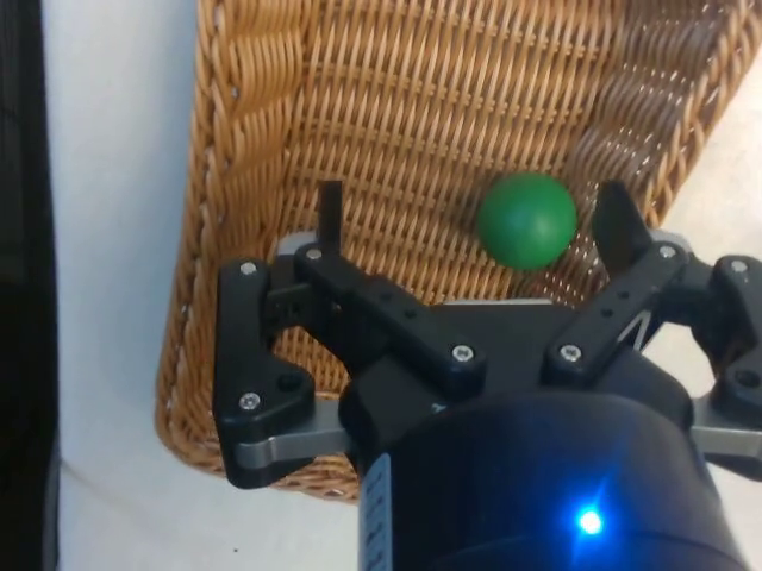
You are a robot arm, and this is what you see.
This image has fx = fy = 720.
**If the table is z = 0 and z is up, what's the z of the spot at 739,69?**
About 66 mm

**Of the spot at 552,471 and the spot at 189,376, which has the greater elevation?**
The spot at 552,471

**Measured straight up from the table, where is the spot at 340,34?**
About 16 mm

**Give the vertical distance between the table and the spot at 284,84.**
About 23 mm

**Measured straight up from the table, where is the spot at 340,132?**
About 16 mm

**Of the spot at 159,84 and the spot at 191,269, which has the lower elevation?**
The spot at 159,84

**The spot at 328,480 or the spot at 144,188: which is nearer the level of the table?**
The spot at 144,188

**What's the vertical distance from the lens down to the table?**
About 328 mm

